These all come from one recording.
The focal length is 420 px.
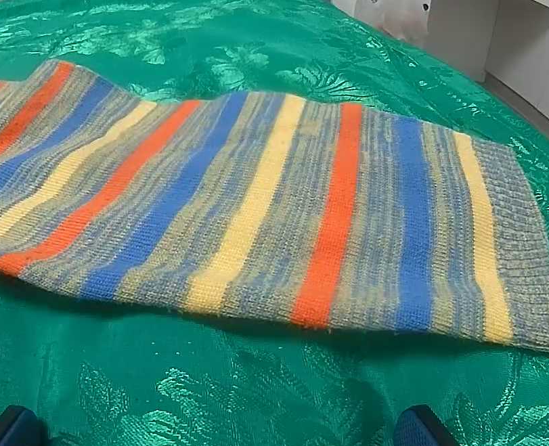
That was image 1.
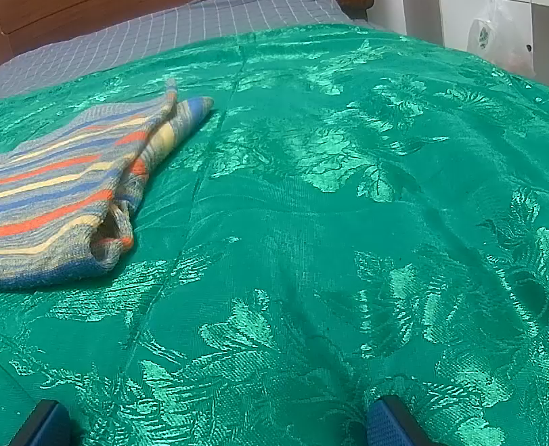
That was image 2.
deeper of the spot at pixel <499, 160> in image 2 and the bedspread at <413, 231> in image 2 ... the spot at pixel <499, 160> in image 2
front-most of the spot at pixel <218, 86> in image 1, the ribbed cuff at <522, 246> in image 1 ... the ribbed cuff at <522, 246> in image 1
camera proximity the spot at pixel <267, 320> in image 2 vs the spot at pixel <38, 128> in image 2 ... the spot at pixel <267, 320> in image 2
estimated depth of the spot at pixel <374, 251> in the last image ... 5.8in
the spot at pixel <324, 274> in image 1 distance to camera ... 4.5in
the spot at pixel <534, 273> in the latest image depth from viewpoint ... 4.9in
